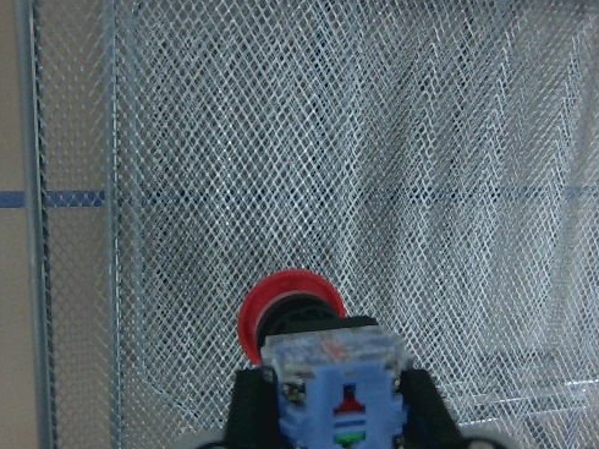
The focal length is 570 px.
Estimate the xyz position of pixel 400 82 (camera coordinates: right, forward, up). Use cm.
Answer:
(5.8, 32.6, 8.2)

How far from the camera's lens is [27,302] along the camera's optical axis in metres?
0.351

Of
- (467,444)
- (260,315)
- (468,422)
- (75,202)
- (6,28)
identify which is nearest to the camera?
(467,444)

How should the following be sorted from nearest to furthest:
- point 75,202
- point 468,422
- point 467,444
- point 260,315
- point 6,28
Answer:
point 467,444 → point 260,315 → point 6,28 → point 75,202 → point 468,422

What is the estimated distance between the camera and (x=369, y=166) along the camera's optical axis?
1.111ft

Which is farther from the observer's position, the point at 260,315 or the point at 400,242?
the point at 400,242

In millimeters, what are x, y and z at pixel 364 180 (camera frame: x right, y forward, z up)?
(39, 340, 26)

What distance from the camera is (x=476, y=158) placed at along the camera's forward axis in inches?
13.70

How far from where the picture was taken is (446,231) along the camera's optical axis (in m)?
0.354

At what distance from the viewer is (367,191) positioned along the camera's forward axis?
1.122 ft

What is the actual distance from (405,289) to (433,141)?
3.64 inches

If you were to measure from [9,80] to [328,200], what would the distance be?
0.637 ft

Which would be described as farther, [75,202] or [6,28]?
[75,202]

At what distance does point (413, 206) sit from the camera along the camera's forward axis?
0.347 metres

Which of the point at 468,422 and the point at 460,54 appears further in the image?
the point at 468,422

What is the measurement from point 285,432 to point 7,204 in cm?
26.2

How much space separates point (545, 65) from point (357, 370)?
27.1 centimetres

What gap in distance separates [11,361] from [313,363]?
11.37 inches

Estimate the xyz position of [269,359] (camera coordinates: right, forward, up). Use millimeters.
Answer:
(-8, 151, -35)

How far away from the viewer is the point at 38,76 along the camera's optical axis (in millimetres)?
183

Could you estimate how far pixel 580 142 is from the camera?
0.358 meters

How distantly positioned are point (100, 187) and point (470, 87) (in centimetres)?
22.9

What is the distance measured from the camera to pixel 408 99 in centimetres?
33.0
